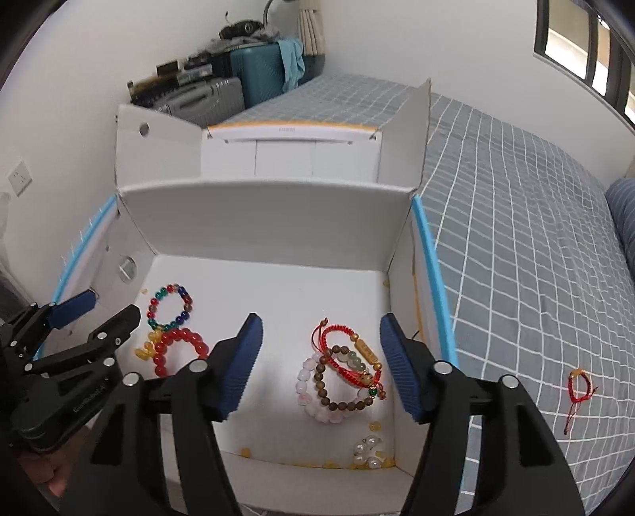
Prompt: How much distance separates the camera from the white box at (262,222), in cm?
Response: 24.5 centimetres

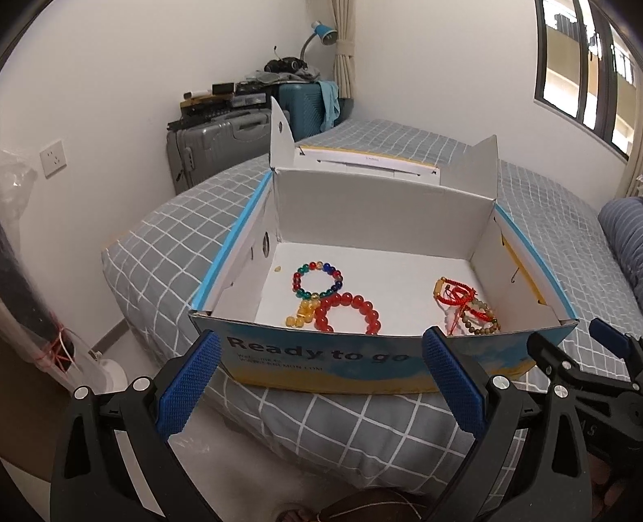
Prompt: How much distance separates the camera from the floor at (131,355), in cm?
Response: 73.4 centimetres

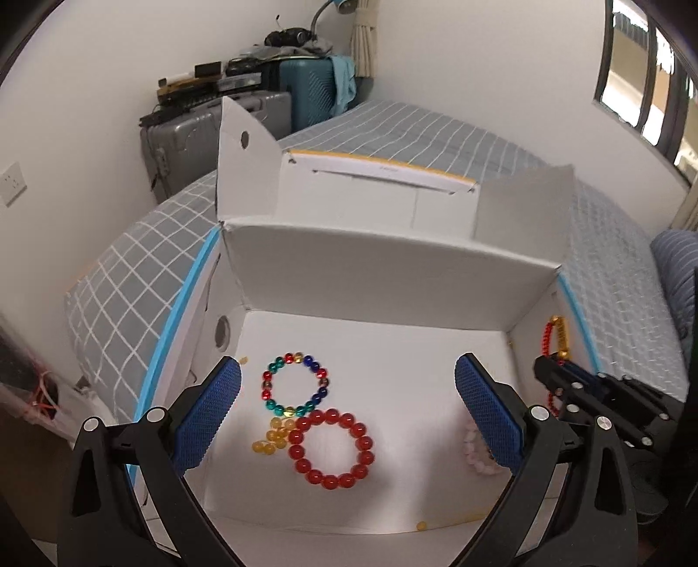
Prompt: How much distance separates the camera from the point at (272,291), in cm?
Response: 26.3 centimetres

